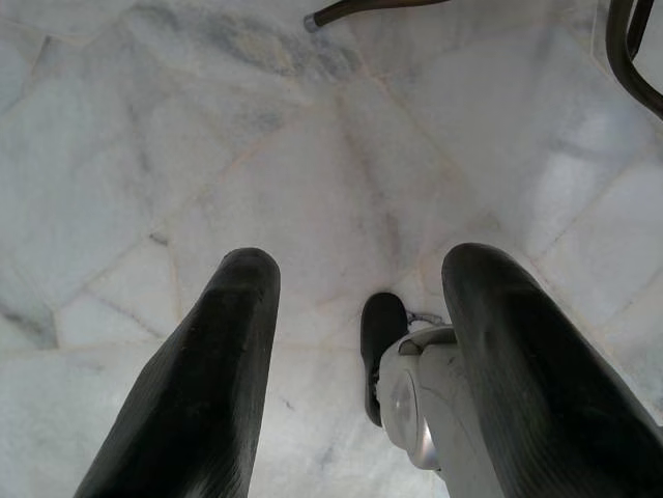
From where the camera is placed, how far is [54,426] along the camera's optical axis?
62.2cm

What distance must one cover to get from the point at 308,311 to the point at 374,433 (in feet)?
0.660

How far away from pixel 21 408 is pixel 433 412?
665 mm

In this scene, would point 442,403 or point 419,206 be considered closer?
point 442,403

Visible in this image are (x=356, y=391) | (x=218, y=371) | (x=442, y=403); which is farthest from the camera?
(x=356, y=391)

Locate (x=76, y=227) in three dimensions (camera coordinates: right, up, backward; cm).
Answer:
(-39.5, 3.1, -63.9)

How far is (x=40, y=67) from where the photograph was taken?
66.3 centimetres

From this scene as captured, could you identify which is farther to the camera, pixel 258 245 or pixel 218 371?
pixel 258 245

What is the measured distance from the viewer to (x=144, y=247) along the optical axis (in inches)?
24.90

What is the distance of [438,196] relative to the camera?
628 mm

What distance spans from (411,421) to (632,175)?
1.846ft

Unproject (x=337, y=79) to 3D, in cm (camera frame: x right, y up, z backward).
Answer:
(0.3, 25.6, -63.9)

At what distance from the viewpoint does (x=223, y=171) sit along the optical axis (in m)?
0.634

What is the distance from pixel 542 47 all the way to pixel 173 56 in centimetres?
56.6

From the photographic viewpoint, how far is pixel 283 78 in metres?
0.641

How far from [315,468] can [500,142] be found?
1.821 feet

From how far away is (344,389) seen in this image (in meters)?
0.618

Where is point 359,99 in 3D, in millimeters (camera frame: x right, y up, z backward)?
(37, 225, -637)

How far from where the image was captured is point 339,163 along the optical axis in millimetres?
632

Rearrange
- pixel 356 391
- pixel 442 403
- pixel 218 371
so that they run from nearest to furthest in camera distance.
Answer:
pixel 218 371, pixel 442 403, pixel 356 391

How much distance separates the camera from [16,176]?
2.133ft

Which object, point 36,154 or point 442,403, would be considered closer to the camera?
point 442,403

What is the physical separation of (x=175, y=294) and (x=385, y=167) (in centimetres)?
36.5
